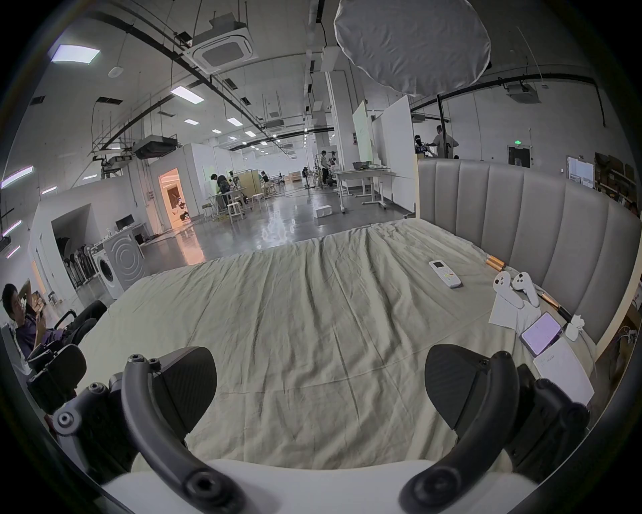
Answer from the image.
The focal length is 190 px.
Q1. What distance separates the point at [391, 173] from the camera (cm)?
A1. approximately 307.0 cm

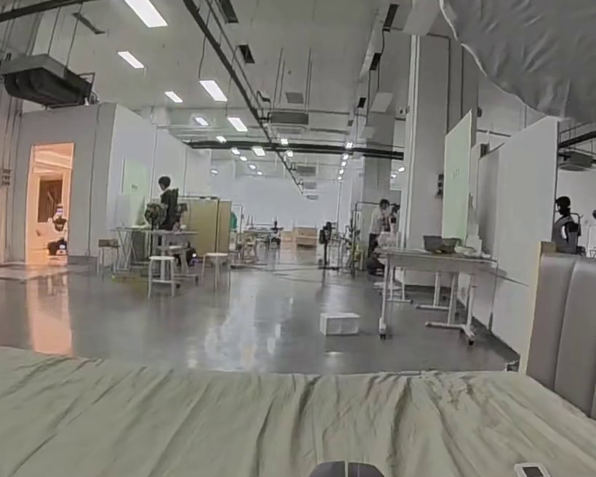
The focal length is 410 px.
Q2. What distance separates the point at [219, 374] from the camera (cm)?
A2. approximately 98.0 cm

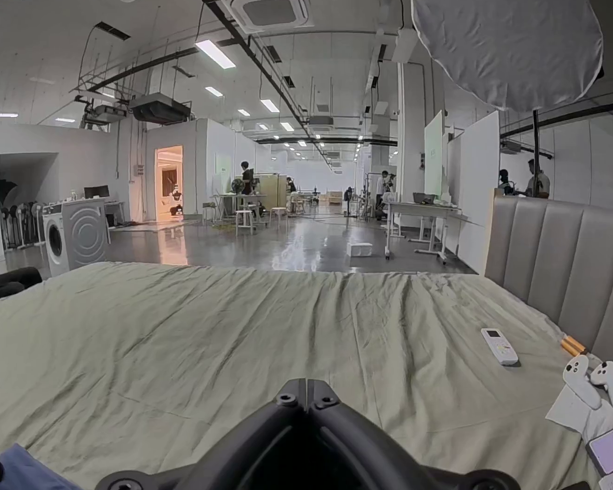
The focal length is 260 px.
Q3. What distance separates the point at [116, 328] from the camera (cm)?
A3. approximately 51.8 cm

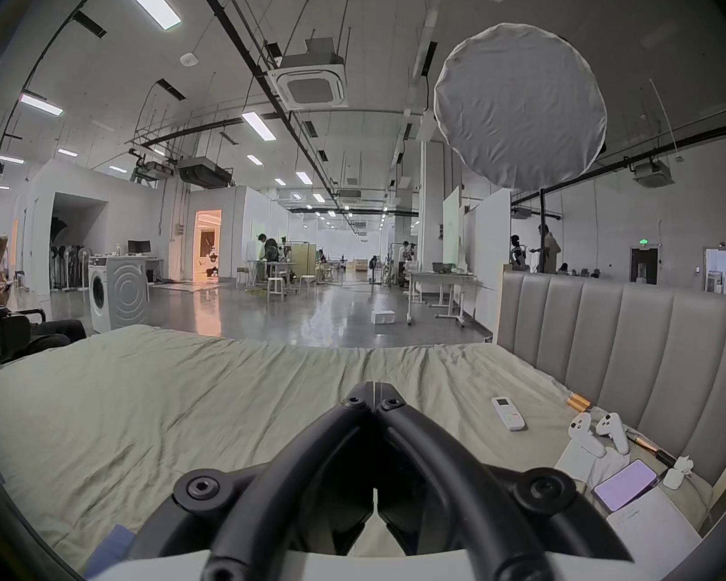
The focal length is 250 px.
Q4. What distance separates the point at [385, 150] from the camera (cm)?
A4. approximately 697.6 cm

